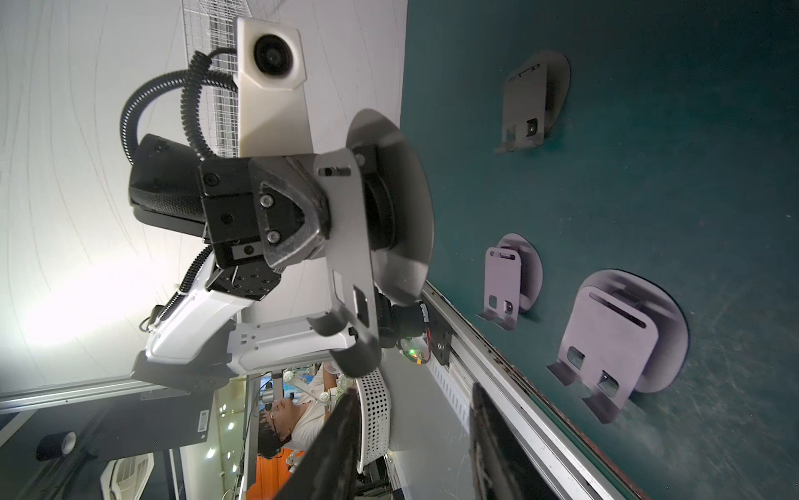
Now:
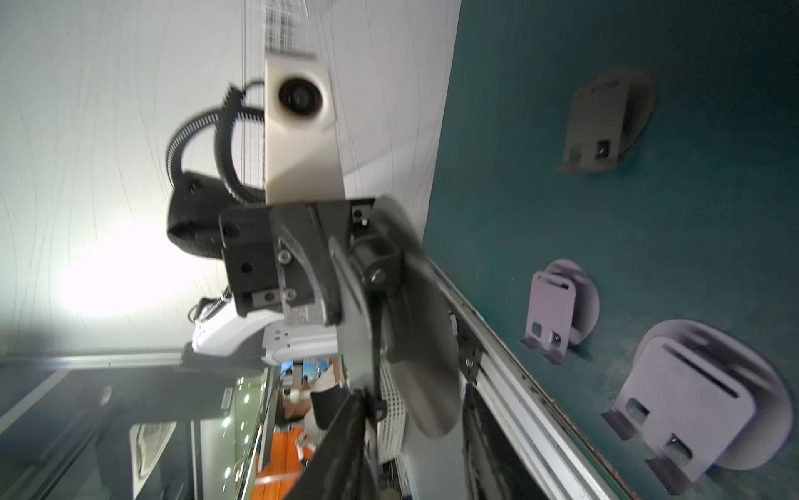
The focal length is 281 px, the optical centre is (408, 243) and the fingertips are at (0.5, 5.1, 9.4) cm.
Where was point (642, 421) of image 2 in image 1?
[580, 365]
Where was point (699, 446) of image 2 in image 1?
[622, 377]
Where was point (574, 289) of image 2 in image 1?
[519, 259]
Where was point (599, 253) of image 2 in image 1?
[538, 223]
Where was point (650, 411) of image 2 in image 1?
[585, 355]
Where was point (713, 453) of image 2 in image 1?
[633, 380]
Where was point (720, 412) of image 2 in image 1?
[635, 343]
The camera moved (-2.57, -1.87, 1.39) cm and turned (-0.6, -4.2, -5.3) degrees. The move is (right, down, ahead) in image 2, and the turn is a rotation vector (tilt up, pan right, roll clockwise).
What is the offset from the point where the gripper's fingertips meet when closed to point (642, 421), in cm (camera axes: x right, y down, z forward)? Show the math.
Same point in image 1: (580, 365)
Lens distortion: small
Corrected for the turn = (580, 365) rotated by (0.6, 4.2, 5.3) degrees = (596, 384)
Disparity in x = 596 − 642 = -46 px
Pixels from centre = 596 − 408 = 188 px
Depth = (focal length × move right − pixels from centre × move ahead) / disparity = (281 × (-2.57) − 188 × 1.39) / (-46) = (-722.17 − 261.32) / (-46) = -983.49 / (-46) = 21.4 cm
Right of the camera ≈ 17.8 cm
Down from the camera ≈ 12.7 cm
Offset = (right, down, depth) − fingertips = (17.8, 12.7, 21.4) − (0.5, 5.1, 9.4) = (17.3, 7.6, 12.0) cm
Would closing now pinch that exact spot? no
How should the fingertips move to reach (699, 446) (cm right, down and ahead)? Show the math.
Same point in image 1: (622, 377)
Lens distortion: small
Corrected for the turn = (622, 377) rotated by (0.6, 4.2, 5.3) degrees = (641, 402)
Disparity in x = 641 − 699 = -58 px
Pixels from centre = 641 − 408 = 233 px
Depth = (focal length × move right − pixels from centre × move ahead) / disparity = (281 × (-2.57) − 233 × 1.39) / (-58) = (-722.17 − 323.87) / (-58) = -1046.04 / (-58) = 18.0 cm
Right of the camera ≈ 18.6 cm
Down from the camera ≈ 12.2 cm
Offset = (right, down, depth) − fingertips = (18.6, 12.2, 18.0) − (0.5, 5.1, 9.4) = (18.1, 7.1, 8.6) cm
Would closing now pinch that exact spot? no
